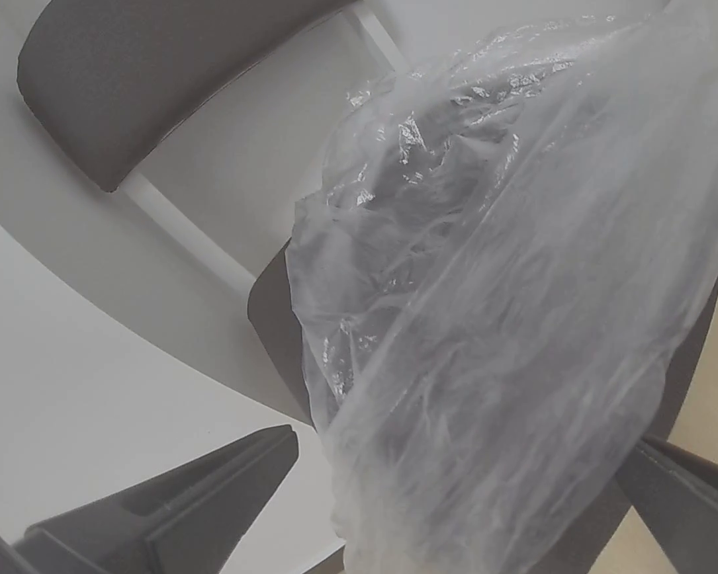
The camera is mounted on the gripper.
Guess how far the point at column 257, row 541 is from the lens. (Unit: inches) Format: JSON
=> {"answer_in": 16.6}
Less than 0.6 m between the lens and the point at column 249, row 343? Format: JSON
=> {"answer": true}
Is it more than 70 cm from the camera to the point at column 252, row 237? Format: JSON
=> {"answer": false}
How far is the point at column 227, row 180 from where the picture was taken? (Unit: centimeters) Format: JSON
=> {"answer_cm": 46.4}
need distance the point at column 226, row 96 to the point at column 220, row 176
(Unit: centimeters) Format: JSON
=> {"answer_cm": 10.6}
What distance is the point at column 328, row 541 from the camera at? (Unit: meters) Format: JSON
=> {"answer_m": 0.486}
